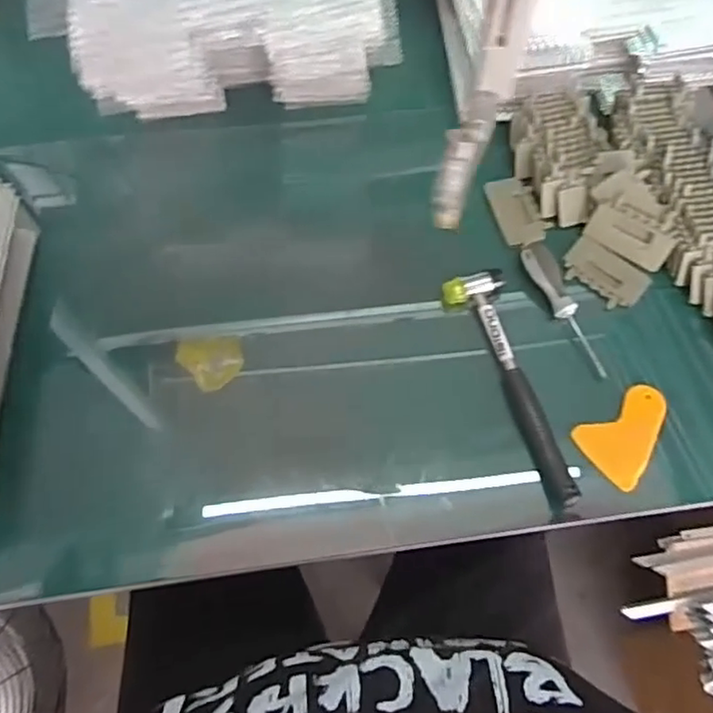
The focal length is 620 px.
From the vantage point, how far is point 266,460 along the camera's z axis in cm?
165.4

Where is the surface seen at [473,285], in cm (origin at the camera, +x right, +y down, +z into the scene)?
(12.0, -7.3, 63.8)

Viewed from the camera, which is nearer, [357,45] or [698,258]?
[357,45]

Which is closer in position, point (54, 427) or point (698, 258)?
point (698, 258)

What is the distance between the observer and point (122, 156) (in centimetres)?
102.7

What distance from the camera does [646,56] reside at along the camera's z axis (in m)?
0.674

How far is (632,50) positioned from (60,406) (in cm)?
118.5

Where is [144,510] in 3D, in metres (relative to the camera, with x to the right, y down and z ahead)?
(-0.505, 0.366, 1.487)

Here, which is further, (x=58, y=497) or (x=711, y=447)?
(x=58, y=497)

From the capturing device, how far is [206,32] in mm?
572

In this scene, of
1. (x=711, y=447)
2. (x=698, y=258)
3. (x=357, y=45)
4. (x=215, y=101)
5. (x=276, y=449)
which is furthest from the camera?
(x=276, y=449)

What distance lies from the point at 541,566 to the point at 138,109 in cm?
71.4

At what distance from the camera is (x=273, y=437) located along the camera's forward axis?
65.13 inches

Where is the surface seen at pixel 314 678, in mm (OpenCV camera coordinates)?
(-22, 170, 330)

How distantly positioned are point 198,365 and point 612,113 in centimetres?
76.9

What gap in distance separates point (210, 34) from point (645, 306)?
0.691 meters

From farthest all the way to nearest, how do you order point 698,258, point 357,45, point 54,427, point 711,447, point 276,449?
point 276,449, point 54,427, point 711,447, point 698,258, point 357,45

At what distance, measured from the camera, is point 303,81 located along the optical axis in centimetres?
73.0

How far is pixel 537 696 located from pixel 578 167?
0.534 metres

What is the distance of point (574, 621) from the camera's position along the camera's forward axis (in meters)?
1.200

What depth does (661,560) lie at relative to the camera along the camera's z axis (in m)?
0.713

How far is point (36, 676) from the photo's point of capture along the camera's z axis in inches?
39.74

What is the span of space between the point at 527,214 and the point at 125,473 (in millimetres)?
1122
